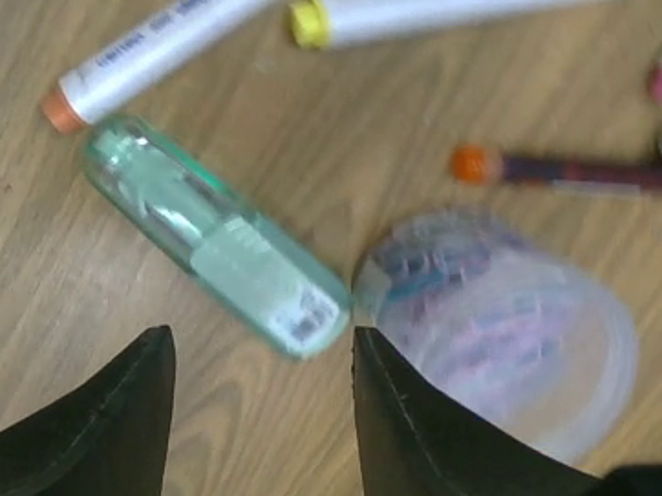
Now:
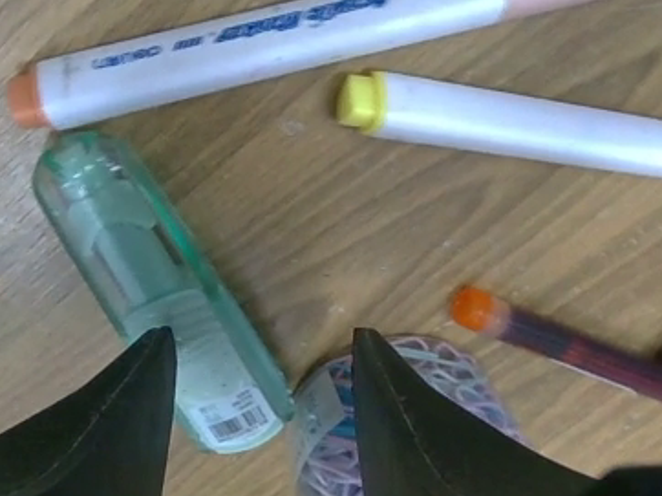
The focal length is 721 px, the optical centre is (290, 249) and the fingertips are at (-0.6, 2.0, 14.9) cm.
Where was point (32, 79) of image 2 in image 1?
[59, 94]
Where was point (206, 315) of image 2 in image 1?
[254, 238]
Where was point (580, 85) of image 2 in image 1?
out of view
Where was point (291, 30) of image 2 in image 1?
out of view
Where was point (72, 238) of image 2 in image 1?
[128, 207]
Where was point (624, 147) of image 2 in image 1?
out of view
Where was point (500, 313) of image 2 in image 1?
[495, 164]
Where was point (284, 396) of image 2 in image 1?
[341, 289]
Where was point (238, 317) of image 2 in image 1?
[281, 236]
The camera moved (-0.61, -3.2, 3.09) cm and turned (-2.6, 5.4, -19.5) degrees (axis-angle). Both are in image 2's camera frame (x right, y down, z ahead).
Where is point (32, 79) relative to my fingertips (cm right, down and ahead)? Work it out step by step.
Same point in image 1: (59, 94)
Lens distortion: small
With the camera's turn undone = (59, 94) rotated by (2.6, -5.4, 19.5) degrees = (54, -29)
Disparity in y = -29 - 79 = -108 px
Pixels from centre = -29 - 249 = -278 px
Depth = (focal length · move down - pixels from centre · move ahead) / disparity = (721 · (-3.2) - (-278) · 3.09) / (-108) = (-2307.2 - (-859.02)) / (-108) = -1448.18 / (-108) = 13.4 cm
Right of the camera = (x - centre x) · depth / focal length = (32 - 290) · 13.4 / 721 = -4.8 cm
Down from the camera = (y - centre y) · depth / focal length = (79 - 249) · 13.4 / 721 = -3.2 cm
From the fingertips = (right, down, depth) - fingertips = (-4.8, -3.2, 13.4) - (-0.6, 2.0, 14.9) = (-4.2, -5.2, -1.5) cm
If I closed now, would that point be between the fingertips? no
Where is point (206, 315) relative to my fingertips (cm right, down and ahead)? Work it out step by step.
Same point in image 1: (254, 238)
Lens distortion: small
With the camera's turn undone = (254, 238) rotated by (2.6, -5.4, 19.5) degrees = (198, 183)
Disparity in y = 183 - 315 = -132 px
Pixels from centre = 183 - 249 = -66 px
Depth = (focal length · move down - pixels from centre · move ahead) / disparity = (721 · (-3.2) - (-66) · 3.09) / (-132) = (-2307.2 - (-203.94)) / (-132) = -2103.26 / (-132) = 15.9 cm
Right of the camera = (x - centre x) · depth / focal length = (206 - 290) · 15.9 / 721 = -1.9 cm
Down from the camera = (y - centre y) · depth / focal length = (315 - 249) · 15.9 / 721 = 1.5 cm
From the fingertips = (right, down, depth) - fingertips = (-1.9, 1.5, 15.9) - (-0.6, 2.0, 14.9) = (-1.3, -0.5, 1.0) cm
If I closed now, would that point be between the fingertips? maybe
